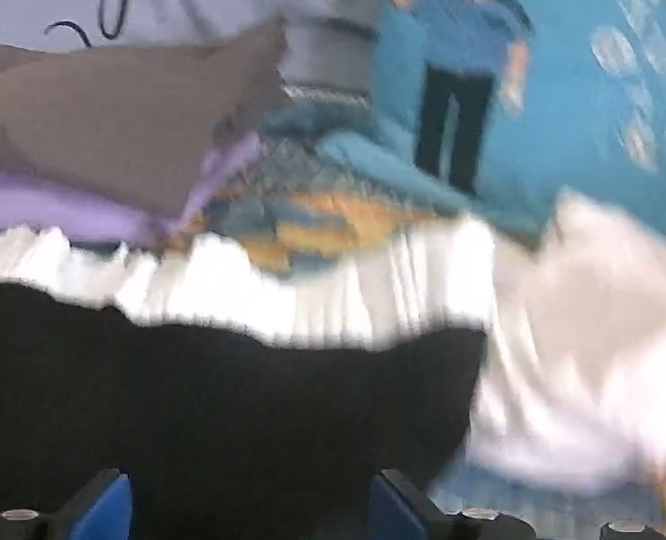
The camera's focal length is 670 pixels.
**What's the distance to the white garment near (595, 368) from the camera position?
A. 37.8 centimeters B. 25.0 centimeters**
B.

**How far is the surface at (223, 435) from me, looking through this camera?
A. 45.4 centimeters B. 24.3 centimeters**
B.

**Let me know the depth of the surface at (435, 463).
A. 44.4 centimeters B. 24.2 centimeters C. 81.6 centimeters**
B.

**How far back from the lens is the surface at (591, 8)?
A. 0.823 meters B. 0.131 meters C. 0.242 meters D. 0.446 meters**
D.

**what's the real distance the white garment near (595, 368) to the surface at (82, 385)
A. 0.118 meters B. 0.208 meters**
B.

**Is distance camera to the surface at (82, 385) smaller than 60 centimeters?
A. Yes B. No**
A.

